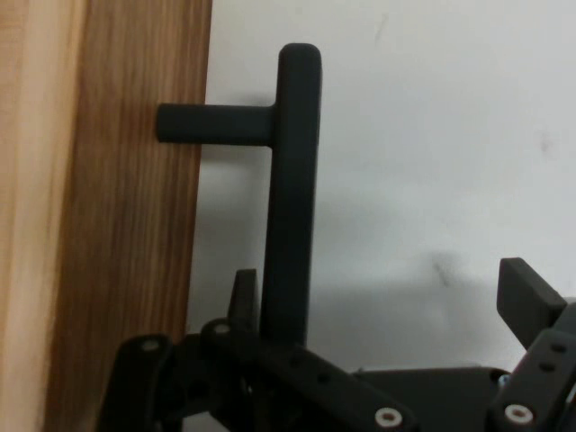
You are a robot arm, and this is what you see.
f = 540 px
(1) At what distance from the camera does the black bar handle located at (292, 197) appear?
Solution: 16.9 centimeters
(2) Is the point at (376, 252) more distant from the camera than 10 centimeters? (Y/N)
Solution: Y
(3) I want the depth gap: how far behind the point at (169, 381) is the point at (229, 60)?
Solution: 12.9 centimeters
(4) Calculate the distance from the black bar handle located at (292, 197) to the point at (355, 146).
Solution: 8.1 centimeters
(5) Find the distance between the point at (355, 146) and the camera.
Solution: 24.0 centimeters
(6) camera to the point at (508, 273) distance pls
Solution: 17.6 centimeters
